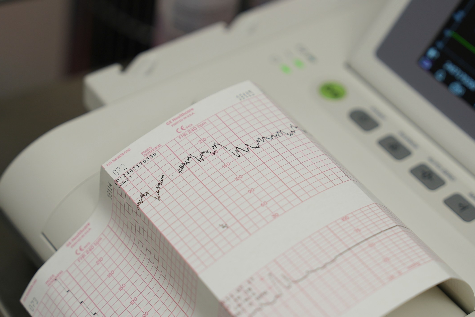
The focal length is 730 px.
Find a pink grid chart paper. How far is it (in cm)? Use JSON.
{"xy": [231, 178], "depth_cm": 32.1}
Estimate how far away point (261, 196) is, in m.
0.317
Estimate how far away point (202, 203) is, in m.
0.314
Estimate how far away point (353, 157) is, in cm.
38.6
